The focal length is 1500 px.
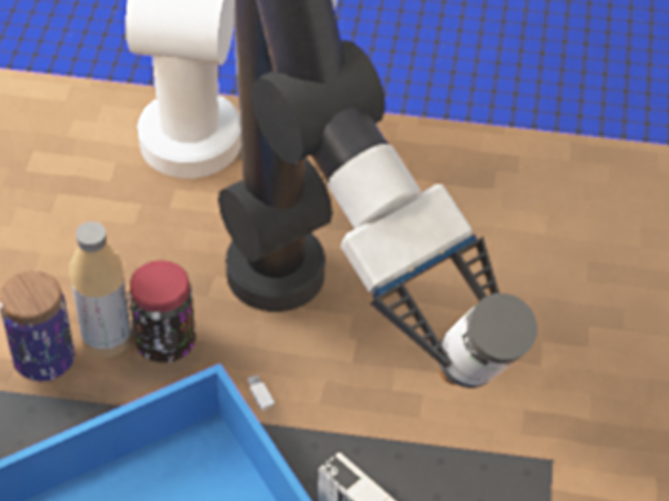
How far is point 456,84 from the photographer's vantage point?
9.116ft

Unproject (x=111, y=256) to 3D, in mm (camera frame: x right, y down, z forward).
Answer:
(-227, 5, 1515)

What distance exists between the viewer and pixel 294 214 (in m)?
1.56

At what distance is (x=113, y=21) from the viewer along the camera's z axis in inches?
113.33

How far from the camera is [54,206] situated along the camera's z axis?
1747 millimetres

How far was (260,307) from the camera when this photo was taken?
64.66 inches

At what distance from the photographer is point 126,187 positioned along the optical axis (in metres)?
1.77

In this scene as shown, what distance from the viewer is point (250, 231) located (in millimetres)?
1560

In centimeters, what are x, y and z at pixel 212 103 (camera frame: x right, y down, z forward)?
(-14.2, -17.0, 174.6)

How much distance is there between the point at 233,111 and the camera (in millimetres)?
1807

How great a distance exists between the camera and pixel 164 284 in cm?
154.1
